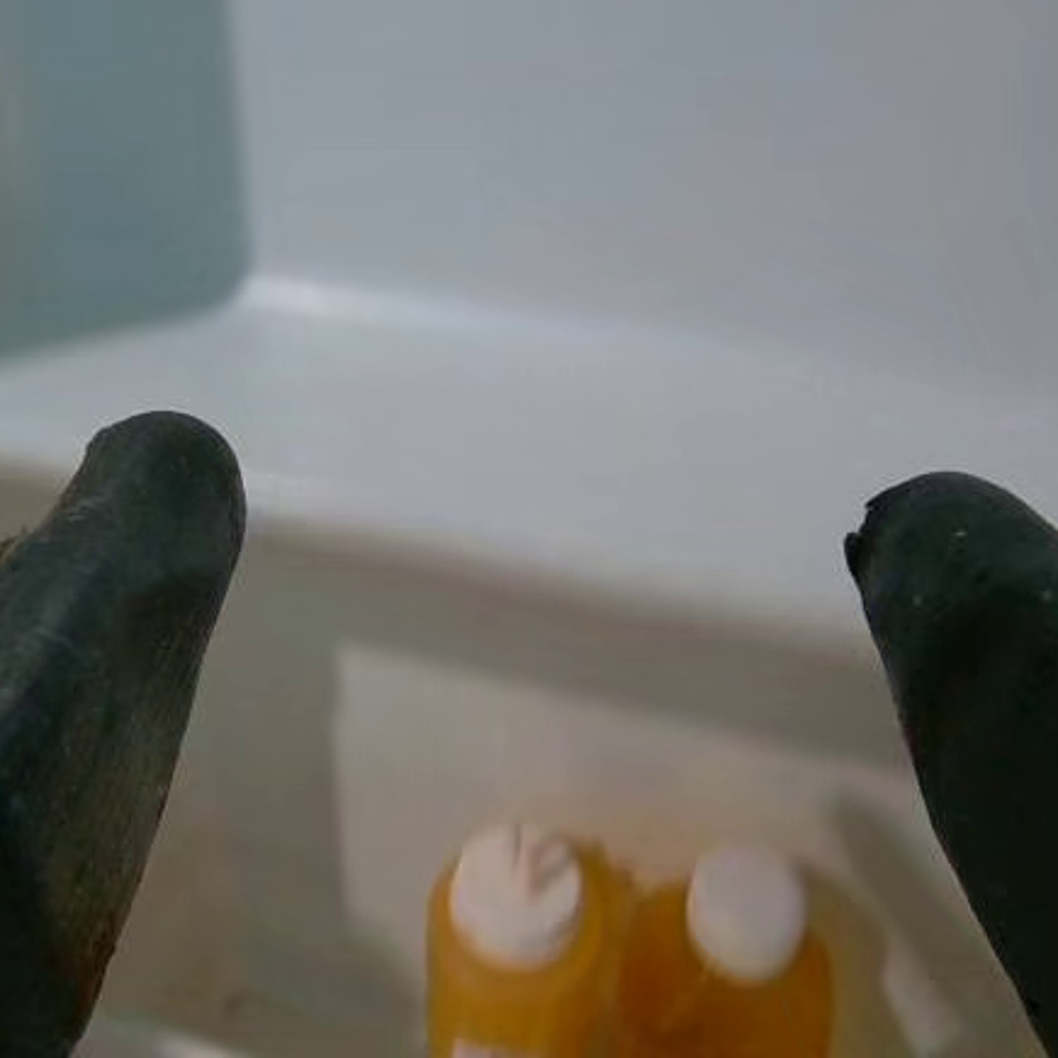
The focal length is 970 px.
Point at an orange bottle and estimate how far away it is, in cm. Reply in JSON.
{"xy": [723, 974], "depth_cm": 23.8}
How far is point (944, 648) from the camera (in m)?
0.082
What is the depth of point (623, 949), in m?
0.260
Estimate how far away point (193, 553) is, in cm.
8.2
